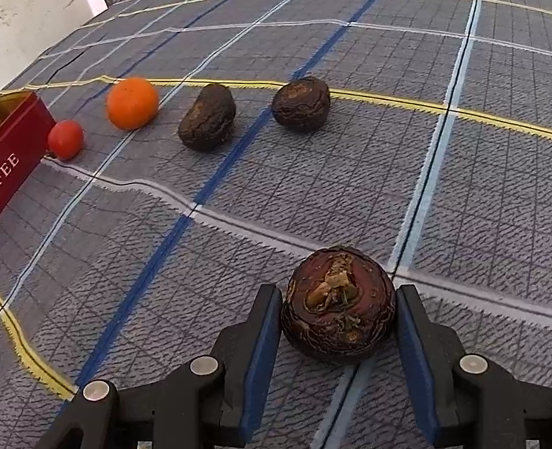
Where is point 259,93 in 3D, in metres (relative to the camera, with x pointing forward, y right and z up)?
(0.237, -0.013, 0.087)

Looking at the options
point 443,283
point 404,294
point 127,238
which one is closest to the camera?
point 404,294

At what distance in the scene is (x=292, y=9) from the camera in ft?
1.104

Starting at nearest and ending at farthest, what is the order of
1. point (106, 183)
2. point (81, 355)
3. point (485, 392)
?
point (485, 392)
point (81, 355)
point (106, 183)

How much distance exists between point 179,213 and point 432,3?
0.300 m

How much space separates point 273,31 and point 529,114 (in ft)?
0.773

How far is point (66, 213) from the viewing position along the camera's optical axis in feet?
0.710

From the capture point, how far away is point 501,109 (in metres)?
0.174

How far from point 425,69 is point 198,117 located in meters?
0.149

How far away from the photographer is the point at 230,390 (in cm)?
7.6

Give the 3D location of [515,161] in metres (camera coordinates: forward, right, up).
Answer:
(0.151, 0.116, 0.030)

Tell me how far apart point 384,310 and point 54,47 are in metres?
0.781

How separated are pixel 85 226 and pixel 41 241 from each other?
41mm

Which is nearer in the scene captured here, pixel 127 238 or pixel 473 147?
pixel 473 147

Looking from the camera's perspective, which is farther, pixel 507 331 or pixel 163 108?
pixel 163 108

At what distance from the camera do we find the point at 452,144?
0.167 m

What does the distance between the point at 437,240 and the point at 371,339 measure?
58mm

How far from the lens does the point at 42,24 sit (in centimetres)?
136.1

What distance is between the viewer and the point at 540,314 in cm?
10.6

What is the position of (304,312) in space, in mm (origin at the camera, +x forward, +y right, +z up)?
(108, 8, -26)

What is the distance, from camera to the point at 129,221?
0.192m

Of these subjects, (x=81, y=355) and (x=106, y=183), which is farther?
(x=106, y=183)

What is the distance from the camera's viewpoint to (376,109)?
0.199 m
